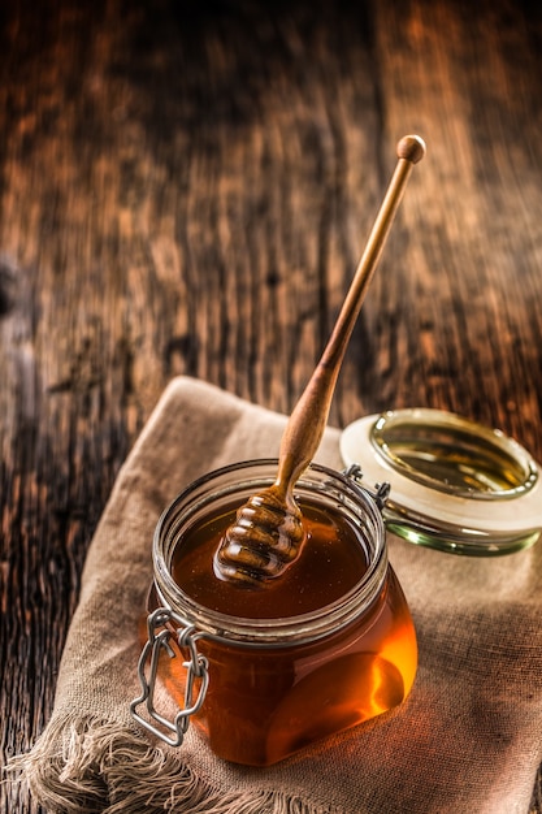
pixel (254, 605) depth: 55.9 centimetres
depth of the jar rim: 54.0 centimetres
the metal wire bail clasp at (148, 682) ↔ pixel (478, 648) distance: 12.9 centimetres
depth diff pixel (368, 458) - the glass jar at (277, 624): 10.3 centimetres
